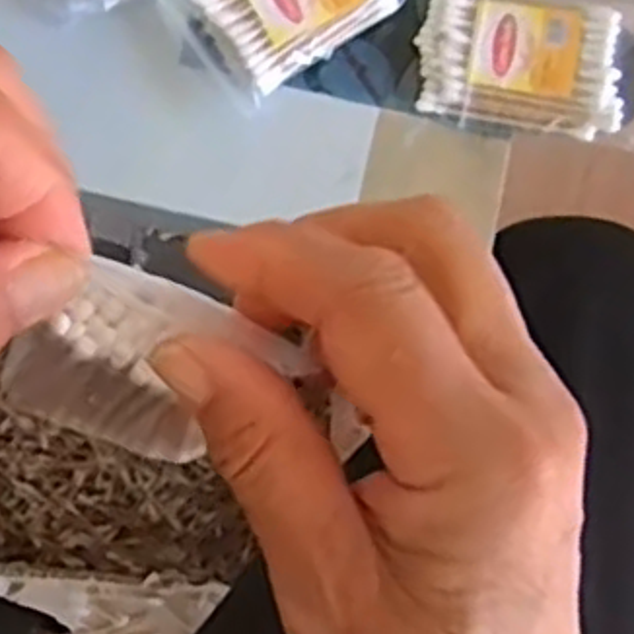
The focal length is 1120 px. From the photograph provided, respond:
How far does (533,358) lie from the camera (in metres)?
0.218

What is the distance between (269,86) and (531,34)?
113mm

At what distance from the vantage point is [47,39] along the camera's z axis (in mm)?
477

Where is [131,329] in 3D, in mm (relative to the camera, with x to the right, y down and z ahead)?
(-39, 3, 235)

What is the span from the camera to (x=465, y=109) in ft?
1.529

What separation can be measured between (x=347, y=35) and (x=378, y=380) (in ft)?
0.959

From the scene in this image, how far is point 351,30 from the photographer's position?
464 mm

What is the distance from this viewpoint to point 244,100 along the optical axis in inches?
18.13

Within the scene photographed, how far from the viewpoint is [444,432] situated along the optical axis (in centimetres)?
19.8

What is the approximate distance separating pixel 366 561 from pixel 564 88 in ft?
0.996

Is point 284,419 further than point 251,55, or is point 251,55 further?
point 251,55

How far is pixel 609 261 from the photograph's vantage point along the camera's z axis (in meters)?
0.473

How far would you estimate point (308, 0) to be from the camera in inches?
18.01

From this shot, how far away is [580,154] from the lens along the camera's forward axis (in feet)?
3.195

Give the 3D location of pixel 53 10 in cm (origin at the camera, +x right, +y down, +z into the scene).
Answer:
(-11.3, -13.2, 46.9)

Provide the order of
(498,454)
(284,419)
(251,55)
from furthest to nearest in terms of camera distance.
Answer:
(251,55) > (284,419) > (498,454)

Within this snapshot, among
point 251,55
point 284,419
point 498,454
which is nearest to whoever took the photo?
point 498,454

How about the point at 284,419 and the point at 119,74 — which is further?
the point at 119,74

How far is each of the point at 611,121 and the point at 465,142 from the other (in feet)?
0.194

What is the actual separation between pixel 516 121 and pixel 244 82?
11.4 cm

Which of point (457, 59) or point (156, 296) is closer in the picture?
point (156, 296)

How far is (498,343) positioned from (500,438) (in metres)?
0.027

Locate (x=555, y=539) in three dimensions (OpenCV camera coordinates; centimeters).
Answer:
(4.2, 4.0, 20.5)
